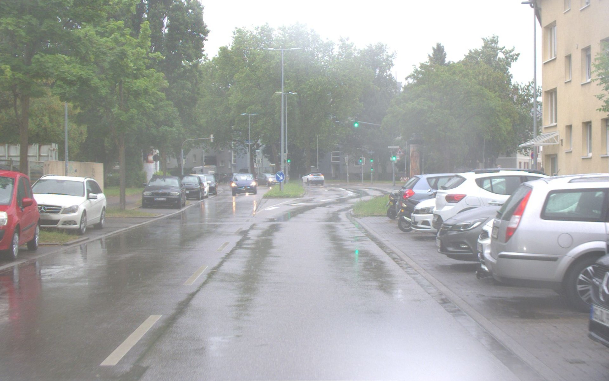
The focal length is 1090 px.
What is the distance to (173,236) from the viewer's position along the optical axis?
155 ft

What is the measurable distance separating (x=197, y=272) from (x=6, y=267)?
3579 millimetres

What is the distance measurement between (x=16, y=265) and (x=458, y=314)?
29.3ft

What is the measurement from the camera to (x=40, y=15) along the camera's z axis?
2366cm

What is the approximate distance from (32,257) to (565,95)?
29437 mm

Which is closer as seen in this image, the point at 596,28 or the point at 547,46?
the point at 596,28

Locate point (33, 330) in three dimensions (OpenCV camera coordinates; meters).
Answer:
(-2.62, 1.39, 10.60)

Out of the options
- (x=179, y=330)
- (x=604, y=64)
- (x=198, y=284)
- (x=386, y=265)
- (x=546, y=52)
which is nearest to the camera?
(x=179, y=330)

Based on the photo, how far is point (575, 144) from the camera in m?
41.5

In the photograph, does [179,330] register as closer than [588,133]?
Yes

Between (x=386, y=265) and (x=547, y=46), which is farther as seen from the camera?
(x=547, y=46)

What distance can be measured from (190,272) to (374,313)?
16.6 ft

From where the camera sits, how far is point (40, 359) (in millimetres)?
8852

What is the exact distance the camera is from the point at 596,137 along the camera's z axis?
39.0 m

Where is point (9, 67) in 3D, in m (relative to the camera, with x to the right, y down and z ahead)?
(-7.03, -2.83, 26.04)

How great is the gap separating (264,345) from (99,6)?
55.0 feet

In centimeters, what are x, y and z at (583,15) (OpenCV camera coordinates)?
(1037, -626, 4010)

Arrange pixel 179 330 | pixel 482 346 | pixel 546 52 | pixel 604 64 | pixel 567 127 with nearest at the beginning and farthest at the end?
1. pixel 482 346
2. pixel 179 330
3. pixel 604 64
4. pixel 567 127
5. pixel 546 52

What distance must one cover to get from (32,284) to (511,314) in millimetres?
10800

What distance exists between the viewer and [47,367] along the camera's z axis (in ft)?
28.2

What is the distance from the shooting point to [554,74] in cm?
4496

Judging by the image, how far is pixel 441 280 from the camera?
50.3 feet

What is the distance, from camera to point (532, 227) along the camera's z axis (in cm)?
1179
